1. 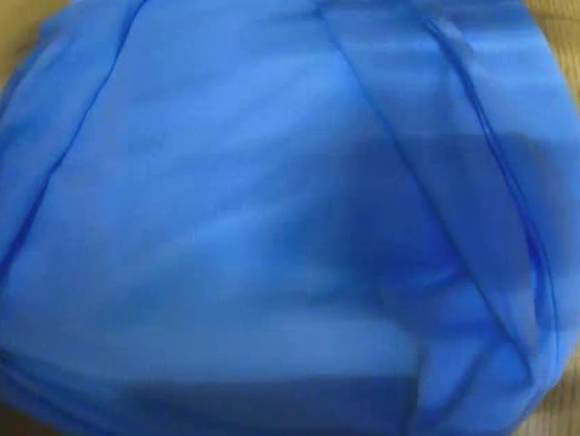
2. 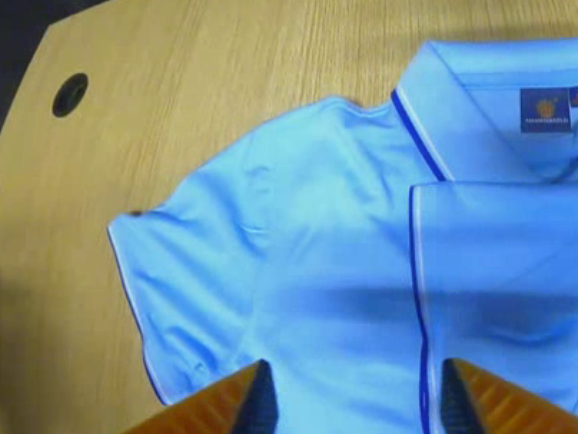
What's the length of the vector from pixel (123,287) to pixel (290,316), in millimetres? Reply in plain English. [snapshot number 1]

Just about 72 millimetres.

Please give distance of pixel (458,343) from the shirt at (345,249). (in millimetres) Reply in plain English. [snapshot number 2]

Looks like 85 millimetres.

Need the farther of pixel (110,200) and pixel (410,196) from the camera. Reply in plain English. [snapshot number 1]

Pixel (110,200) is further away.

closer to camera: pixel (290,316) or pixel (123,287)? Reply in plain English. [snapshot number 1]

Closer: pixel (290,316)

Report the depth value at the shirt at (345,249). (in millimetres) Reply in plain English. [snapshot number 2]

Its depth is about 253 millimetres.

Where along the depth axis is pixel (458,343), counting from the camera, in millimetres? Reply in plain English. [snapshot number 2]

204 millimetres.

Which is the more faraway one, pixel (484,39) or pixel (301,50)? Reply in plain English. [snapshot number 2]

It would be pixel (301,50).

